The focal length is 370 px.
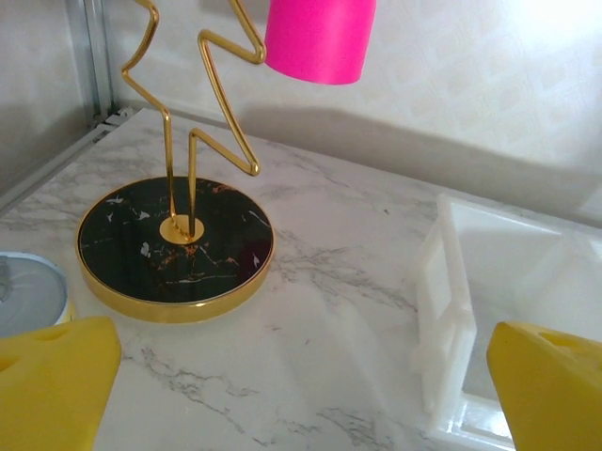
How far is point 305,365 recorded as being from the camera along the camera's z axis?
0.844 ft

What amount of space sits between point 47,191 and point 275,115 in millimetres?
278

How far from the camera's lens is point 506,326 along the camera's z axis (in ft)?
0.29

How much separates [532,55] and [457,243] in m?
0.28

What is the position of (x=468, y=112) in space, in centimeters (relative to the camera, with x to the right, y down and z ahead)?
(20.7, -13.7, 44.7)

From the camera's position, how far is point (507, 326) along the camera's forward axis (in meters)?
0.09

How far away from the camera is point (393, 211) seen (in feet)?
1.39

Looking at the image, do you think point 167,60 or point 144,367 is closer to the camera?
point 144,367

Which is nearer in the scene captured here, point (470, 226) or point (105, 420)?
point (105, 420)

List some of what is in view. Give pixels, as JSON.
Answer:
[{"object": "gold wire stand", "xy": [132, 244]}]

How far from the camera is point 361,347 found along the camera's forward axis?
0.28 meters

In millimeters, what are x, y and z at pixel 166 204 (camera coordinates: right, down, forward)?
(-117, -17, 323)

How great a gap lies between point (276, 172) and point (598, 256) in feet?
1.03

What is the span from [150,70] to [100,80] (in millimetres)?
64

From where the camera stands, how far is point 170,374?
0.23 metres

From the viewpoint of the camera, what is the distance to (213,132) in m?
0.48

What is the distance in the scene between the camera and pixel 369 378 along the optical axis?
25.9cm

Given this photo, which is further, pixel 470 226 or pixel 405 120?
pixel 405 120
